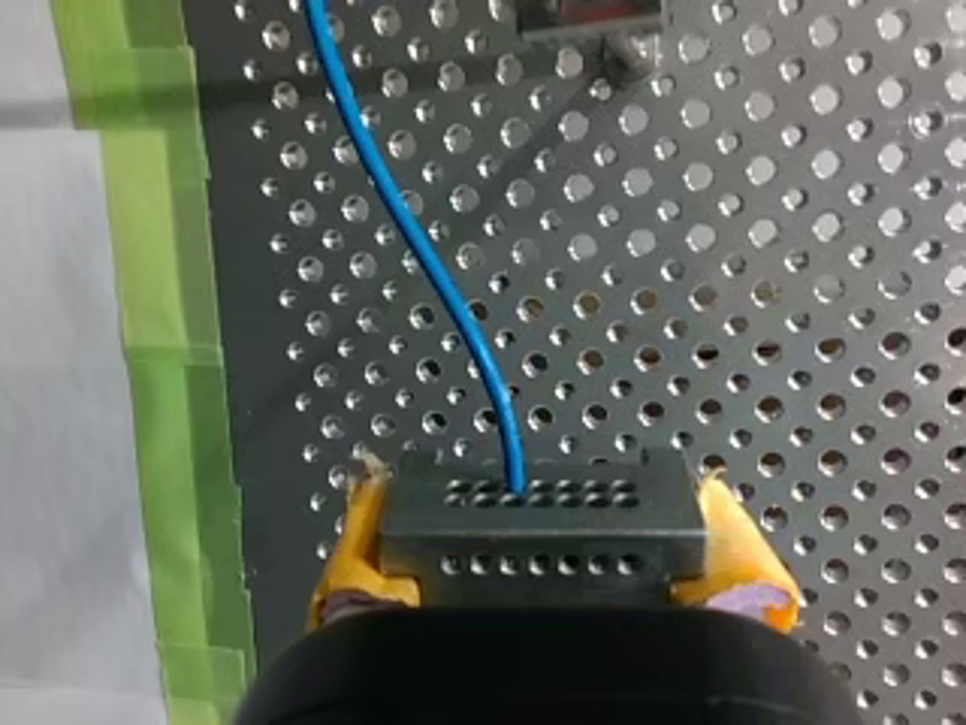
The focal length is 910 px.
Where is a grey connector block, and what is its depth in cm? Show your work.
Pixel: (581, 542)
Endpoints: (381, 531), (701, 527)
Size in the image = sqrt((701 - 381)^2 + (531 - 527)^2) = 320 px
True size: about 4.1 cm
Distance from the camera = focal length * true size / size in the image = 910 * 4.1 / 320 = 11.7 cm
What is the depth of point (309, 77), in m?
0.32
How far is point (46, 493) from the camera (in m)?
0.38
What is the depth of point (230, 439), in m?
0.35
